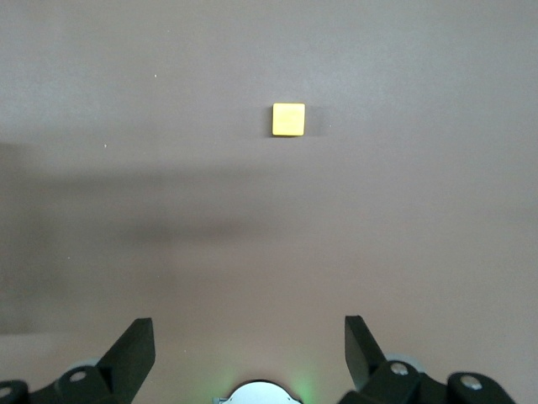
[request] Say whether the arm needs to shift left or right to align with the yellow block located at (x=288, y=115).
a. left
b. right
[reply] b.
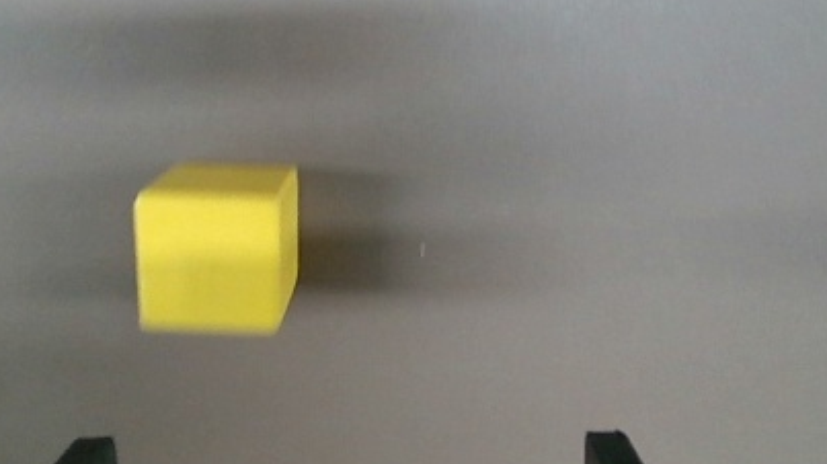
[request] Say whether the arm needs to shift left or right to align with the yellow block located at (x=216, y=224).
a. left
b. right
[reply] a.
